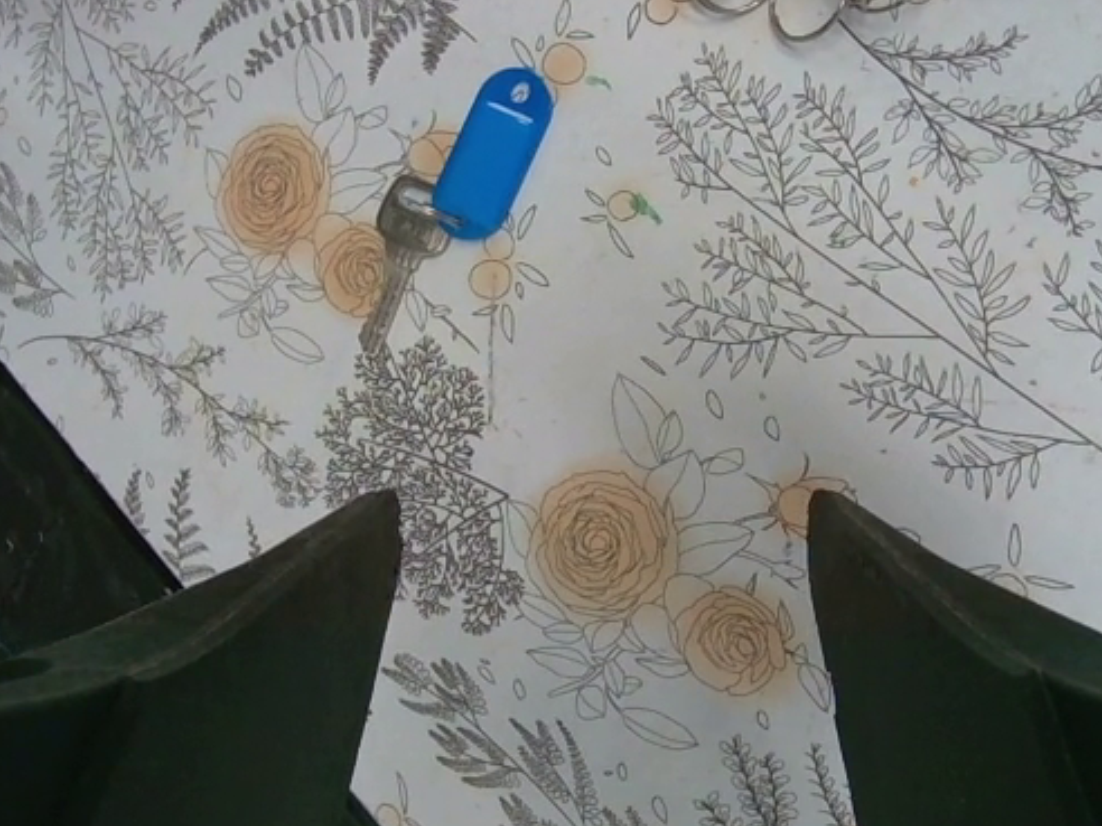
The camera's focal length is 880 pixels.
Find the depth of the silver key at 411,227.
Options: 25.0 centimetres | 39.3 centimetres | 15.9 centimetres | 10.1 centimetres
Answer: 25.0 centimetres
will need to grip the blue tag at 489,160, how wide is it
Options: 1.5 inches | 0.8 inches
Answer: 0.8 inches
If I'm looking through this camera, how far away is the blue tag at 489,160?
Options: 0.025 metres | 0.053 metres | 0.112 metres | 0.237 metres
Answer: 0.237 metres
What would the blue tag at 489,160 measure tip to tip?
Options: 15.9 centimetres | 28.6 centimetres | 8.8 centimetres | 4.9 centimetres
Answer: 4.9 centimetres
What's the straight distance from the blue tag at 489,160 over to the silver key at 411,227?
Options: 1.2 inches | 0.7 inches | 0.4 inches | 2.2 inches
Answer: 1.2 inches
